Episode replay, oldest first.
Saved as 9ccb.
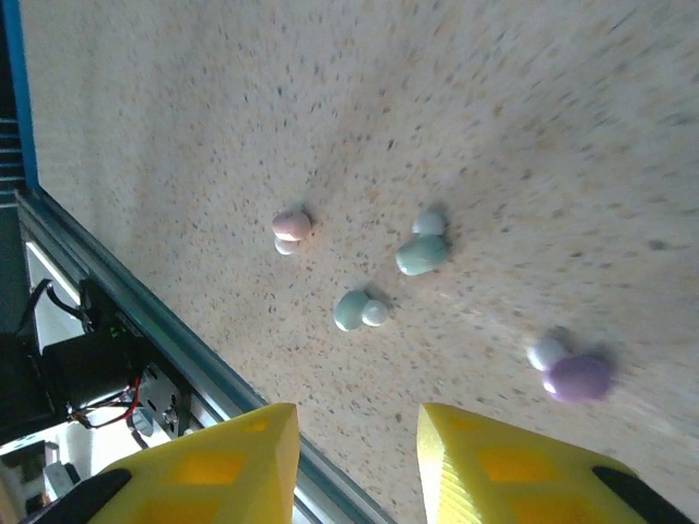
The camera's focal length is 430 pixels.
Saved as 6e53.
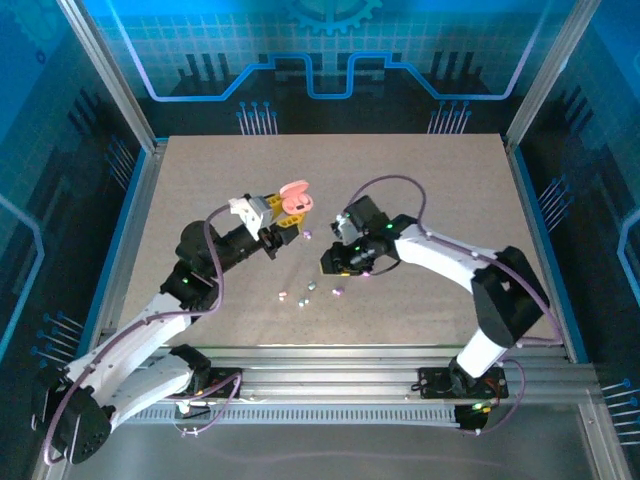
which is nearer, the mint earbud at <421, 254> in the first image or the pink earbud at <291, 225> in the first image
The mint earbud.
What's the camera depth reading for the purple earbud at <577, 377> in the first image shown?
14.5 cm.
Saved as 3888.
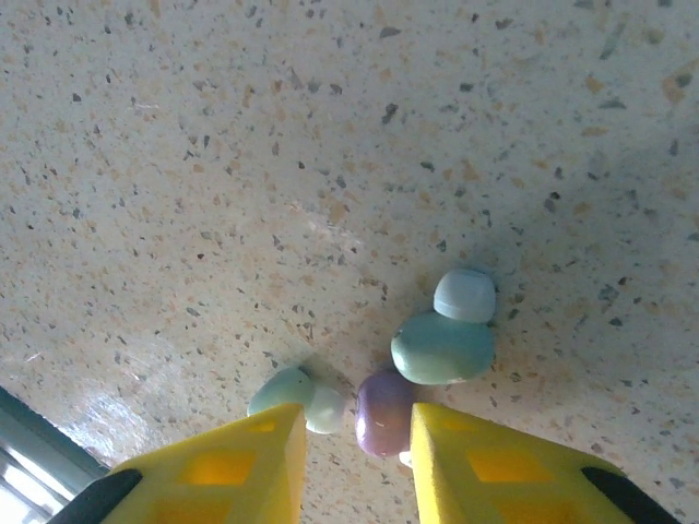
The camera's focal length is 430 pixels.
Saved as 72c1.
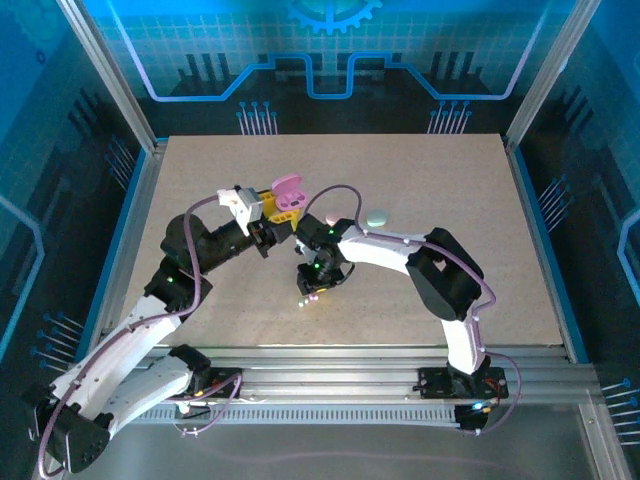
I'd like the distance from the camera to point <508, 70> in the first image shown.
14.6 cm.
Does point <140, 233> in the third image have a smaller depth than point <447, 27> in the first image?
Yep.
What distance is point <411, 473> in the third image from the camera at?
12.0 cm.
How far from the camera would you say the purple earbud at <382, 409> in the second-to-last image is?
10.0 cm.
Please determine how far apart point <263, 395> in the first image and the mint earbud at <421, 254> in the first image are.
17.3 cm.
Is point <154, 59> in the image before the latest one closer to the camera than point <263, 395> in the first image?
Yep.
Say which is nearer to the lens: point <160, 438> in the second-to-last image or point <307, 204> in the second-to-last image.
Point <307, 204> in the second-to-last image.
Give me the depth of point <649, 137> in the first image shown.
12.6 cm.
